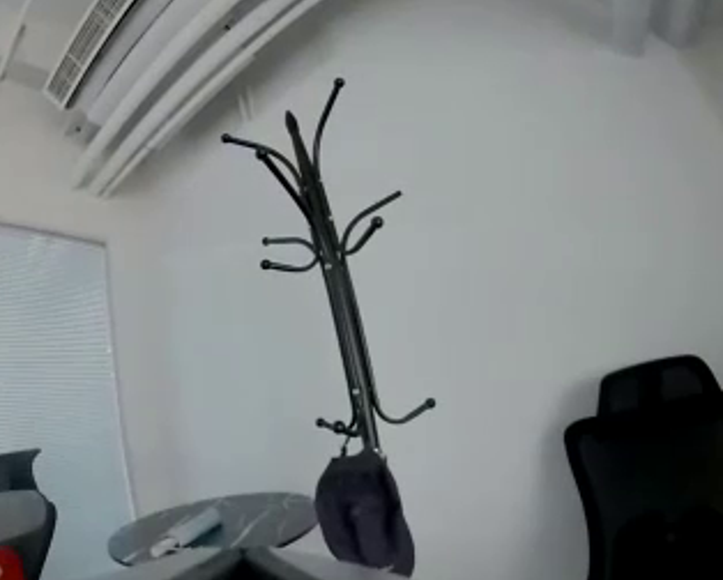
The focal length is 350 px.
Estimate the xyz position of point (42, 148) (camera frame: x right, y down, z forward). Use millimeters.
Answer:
(-2021, -1131, 1714)

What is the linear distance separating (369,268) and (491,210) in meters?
0.477

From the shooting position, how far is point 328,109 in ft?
2.451

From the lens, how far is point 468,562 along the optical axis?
1.009m

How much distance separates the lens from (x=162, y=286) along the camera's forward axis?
1973 mm

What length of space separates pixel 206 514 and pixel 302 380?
673 millimetres

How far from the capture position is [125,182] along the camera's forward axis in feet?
7.268

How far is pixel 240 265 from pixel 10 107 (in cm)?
213.2

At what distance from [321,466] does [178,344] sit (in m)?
1.118

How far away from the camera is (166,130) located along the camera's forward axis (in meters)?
1.819

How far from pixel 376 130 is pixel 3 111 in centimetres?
244.7

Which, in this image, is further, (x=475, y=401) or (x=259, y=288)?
(x=259, y=288)

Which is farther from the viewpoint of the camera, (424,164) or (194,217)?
(194,217)

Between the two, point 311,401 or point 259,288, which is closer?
point 311,401

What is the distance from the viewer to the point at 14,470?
1.902 ft

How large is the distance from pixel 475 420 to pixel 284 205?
1.217 meters

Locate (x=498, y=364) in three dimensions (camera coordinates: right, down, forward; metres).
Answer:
(0.449, 0.224, 1.147)

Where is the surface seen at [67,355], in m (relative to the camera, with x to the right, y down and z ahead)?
(-1.586, 0.297, 1.428)

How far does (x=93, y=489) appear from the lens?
4.100 feet

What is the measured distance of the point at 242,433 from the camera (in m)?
1.485

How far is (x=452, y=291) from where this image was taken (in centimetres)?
125.6
